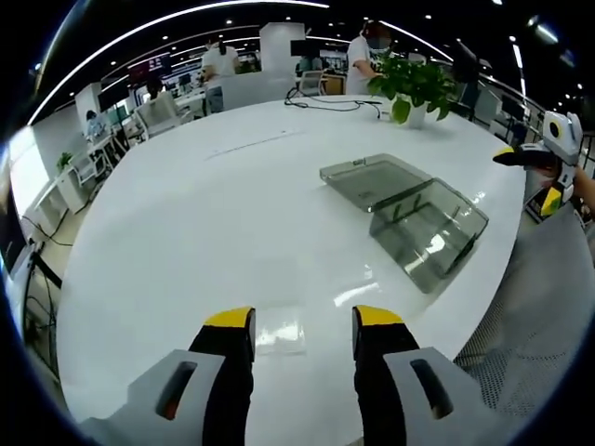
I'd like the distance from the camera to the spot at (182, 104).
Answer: approx. 1.828 meters
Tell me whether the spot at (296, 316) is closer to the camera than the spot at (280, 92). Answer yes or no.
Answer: yes
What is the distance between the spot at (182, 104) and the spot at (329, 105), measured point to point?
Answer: approx. 2.170 meters
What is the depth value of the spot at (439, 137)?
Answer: approx. 0.556 meters
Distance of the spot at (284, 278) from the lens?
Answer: approx. 0.203 meters
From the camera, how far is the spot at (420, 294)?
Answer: approx. 0.177 meters
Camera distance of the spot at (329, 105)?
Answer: approx. 0.804 meters
